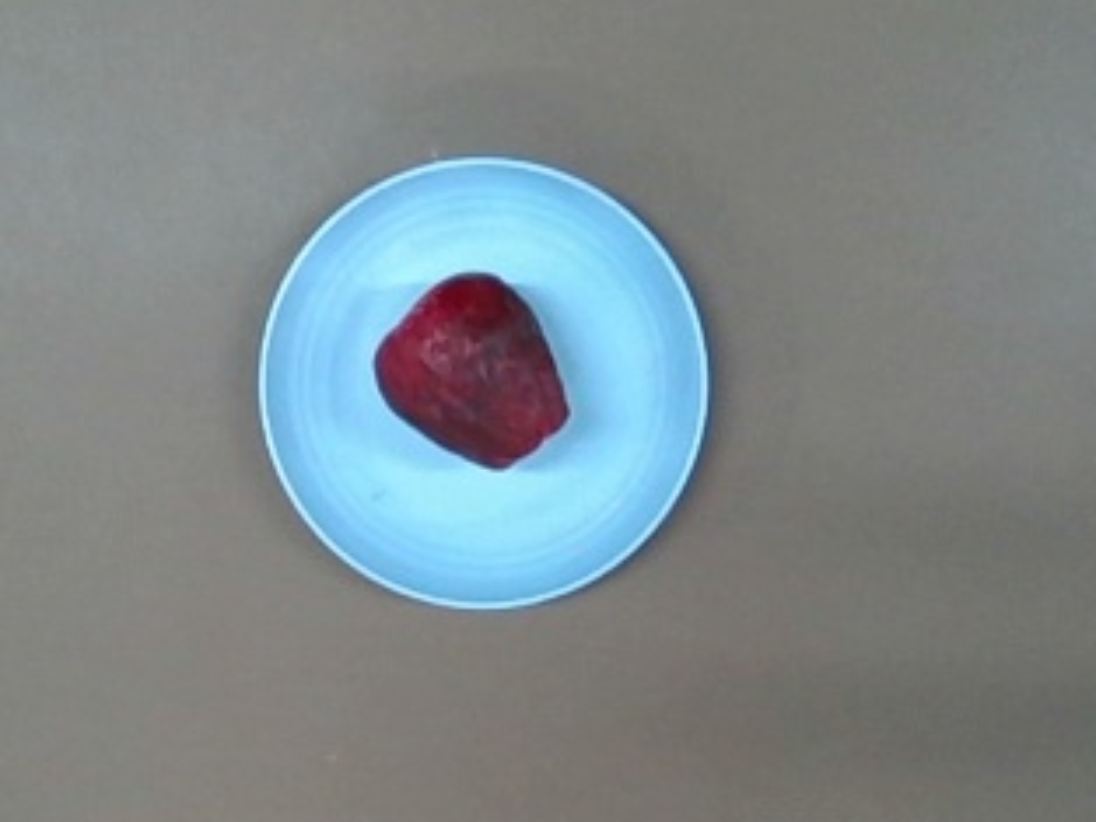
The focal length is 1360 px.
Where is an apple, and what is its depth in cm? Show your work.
Position in the image: (477, 369)
Endpoints: (411, 309), (545, 443)
Size in pixels = √((545 - 411)² + (443 - 309)²) = 190 px
Real size ≈ 7.8 cm
Distance = focal length × real size / size in pixels = 1360 × 7.8 / 190 = 55.8 cm
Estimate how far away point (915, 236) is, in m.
0.60
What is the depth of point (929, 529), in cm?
62.1
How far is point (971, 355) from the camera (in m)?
0.61
